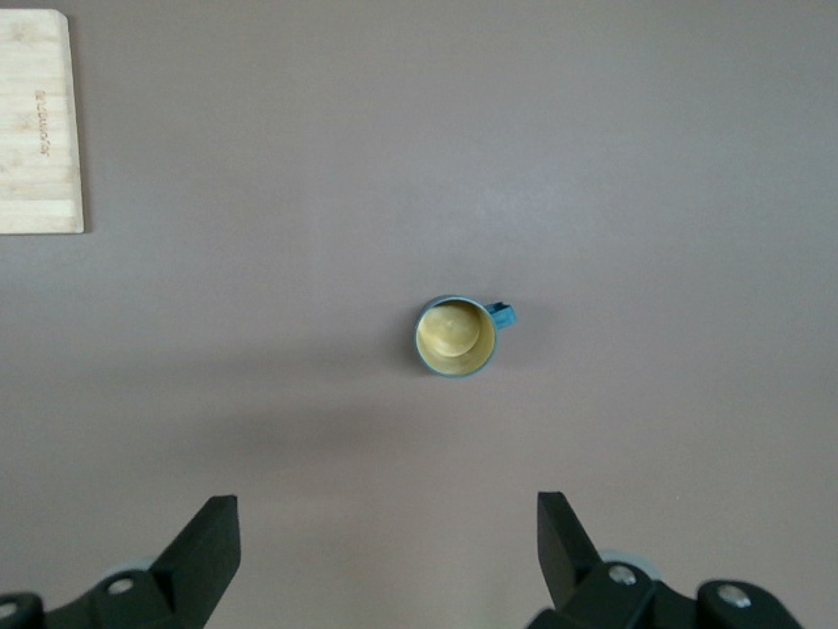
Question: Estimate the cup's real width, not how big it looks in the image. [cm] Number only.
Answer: 9.4

